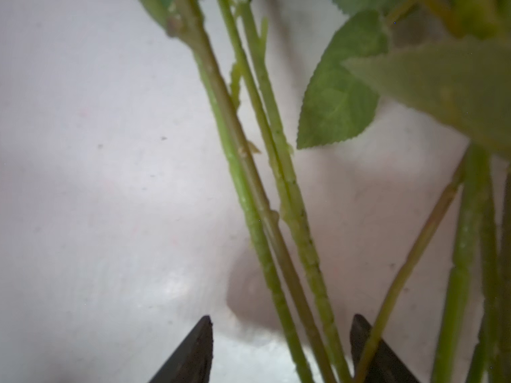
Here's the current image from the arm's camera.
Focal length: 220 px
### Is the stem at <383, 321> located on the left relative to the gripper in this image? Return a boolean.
False

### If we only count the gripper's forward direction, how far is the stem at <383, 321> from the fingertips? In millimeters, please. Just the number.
7

